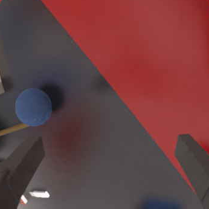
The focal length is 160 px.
**How far does the hand need to go straight ahead to be even with the ball?**
6.8 centimetres.

**Operator here: in the gripper camera, should I jog up or down to aim at the USB stick?**
Down.

**To line the hand up with the ball, how far left or right, and how far up or down?**
8.7 centimetres left, then 0.3 centimetres up.

**What's the spacing between the jaw tips and the pencil?**
21.2 centimetres.

**Determine the left-right offset of the USB stick from the fingertips.**
14.4 centimetres left.

**Determine the axial distance between the fingertips and the USB stick.**
10.6 centimetres.

